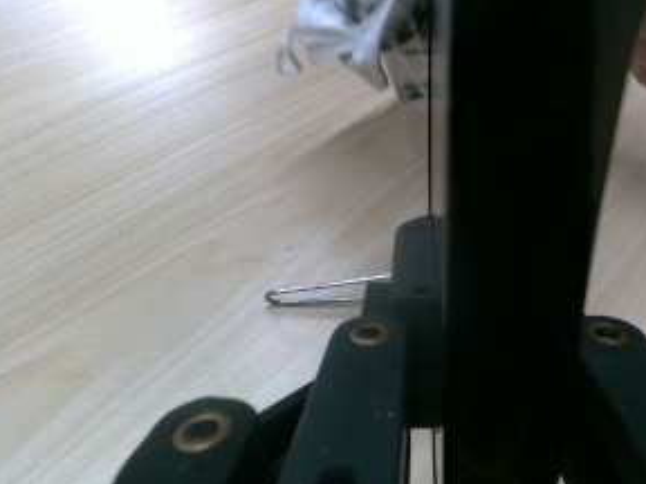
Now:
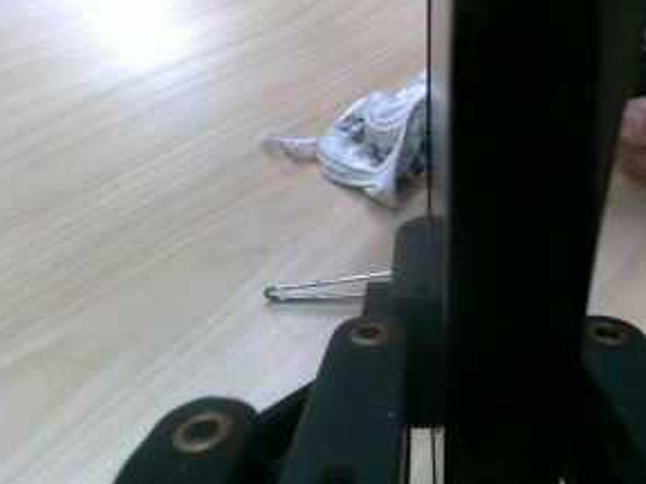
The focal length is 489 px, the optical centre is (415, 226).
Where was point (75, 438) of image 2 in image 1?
[64, 452]
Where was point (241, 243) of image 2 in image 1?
[234, 251]
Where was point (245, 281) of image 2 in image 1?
[239, 290]
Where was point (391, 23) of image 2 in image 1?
hidden
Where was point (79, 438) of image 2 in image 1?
[68, 451]
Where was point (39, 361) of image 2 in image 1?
[28, 374]
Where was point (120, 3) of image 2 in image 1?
[113, 10]
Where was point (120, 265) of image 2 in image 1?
[111, 275]
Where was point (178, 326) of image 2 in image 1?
[170, 336]
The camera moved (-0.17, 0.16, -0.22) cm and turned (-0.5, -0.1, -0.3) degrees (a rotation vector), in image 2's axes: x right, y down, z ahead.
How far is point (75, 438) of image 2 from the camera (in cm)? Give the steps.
In image 1: (64, 452)
Lens distortion: small
Corrected for the turn = (64, 452) rotated by (0.5, 0.1, 0.3) degrees = (66, 445)
Shift in x = 66 - 75 = -9 px, too small to triangulate
Estimated depth ~ 18.0 cm
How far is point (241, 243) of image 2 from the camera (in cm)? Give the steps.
In image 1: (234, 251)
Lens distortion: small
Corrected for the turn = (234, 251) rotated by (0.5, 0.1, 0.3) degrees = (235, 246)
Shift in x = 235 - 241 = -6 px, too small to triangulate
Estimated depth ~ 23.3 cm
